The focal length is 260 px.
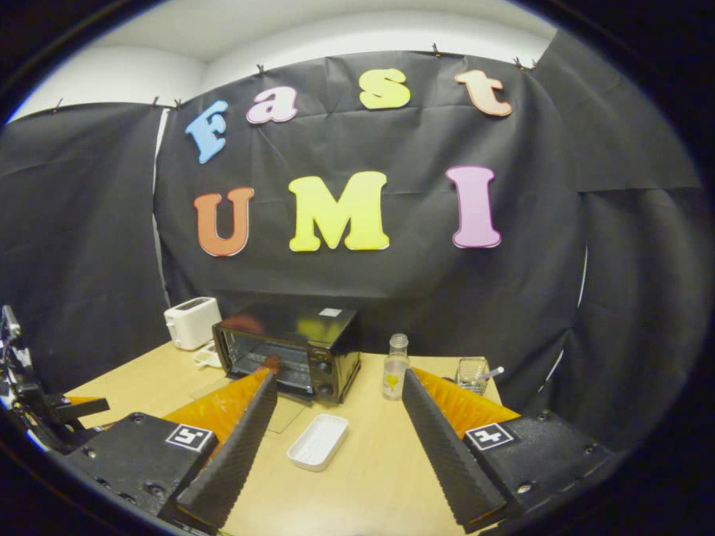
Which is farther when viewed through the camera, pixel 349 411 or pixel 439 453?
pixel 349 411

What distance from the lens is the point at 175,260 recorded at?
1.02 meters

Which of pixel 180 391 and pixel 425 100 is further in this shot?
pixel 425 100

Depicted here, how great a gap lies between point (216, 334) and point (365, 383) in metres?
0.42

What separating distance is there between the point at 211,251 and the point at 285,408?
0.81m

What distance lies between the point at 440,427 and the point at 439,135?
36.81 inches

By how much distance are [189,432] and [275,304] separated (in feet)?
2.47

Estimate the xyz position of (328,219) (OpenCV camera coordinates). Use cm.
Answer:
(-10.0, -19.2, 86.9)

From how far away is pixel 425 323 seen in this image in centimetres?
83.5

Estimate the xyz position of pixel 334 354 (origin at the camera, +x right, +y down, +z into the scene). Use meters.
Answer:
(-0.045, 0.201, 0.492)

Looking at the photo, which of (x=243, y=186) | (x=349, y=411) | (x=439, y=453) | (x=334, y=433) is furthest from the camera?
(x=243, y=186)

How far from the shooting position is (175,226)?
0.98m

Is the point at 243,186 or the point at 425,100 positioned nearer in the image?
the point at 425,100

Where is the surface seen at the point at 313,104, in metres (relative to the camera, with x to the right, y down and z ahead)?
(-0.156, -0.743, 0.799)

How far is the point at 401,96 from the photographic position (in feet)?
2.44

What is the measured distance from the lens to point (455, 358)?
0.75 metres

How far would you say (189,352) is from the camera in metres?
0.75

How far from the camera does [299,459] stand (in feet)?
1.03

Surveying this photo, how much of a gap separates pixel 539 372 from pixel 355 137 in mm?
1265

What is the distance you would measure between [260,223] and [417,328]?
2.375 feet

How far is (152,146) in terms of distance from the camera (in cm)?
79.9

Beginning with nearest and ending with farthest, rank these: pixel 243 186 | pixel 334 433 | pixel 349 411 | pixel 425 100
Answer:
pixel 334 433 → pixel 349 411 → pixel 425 100 → pixel 243 186

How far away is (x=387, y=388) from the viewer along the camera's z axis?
1.733ft
